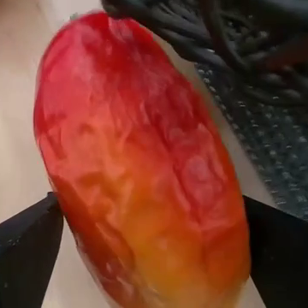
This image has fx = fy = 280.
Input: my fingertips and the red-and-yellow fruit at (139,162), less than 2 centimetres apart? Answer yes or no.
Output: no
